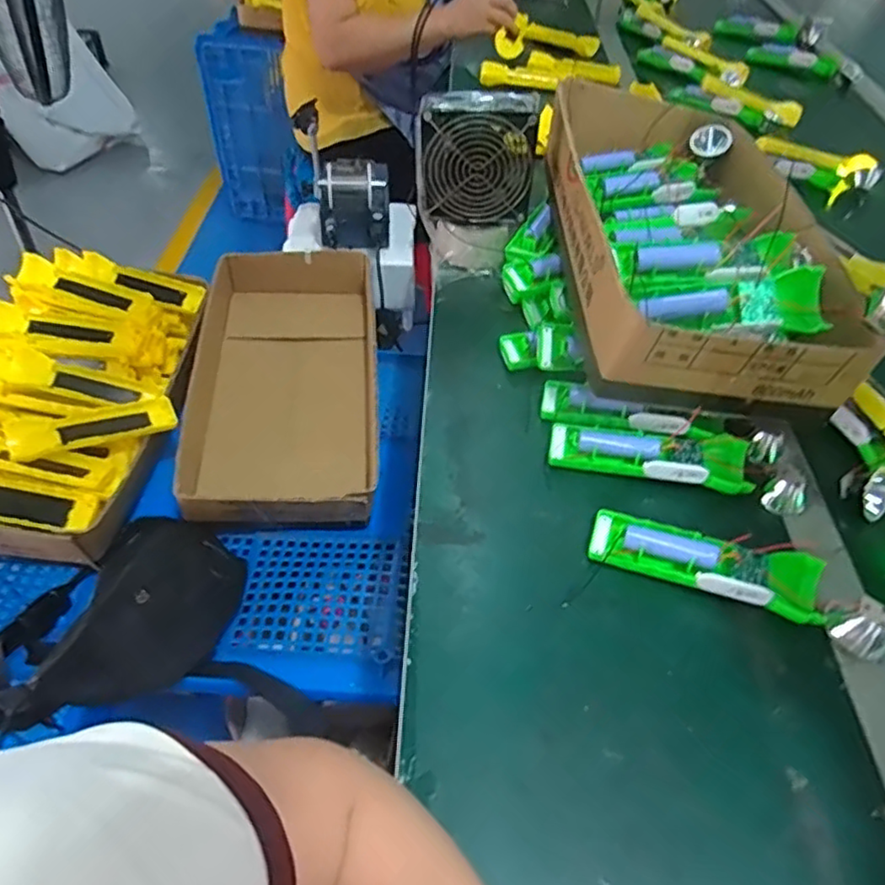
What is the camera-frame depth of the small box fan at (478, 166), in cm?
69.6
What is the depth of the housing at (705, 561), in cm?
47.8
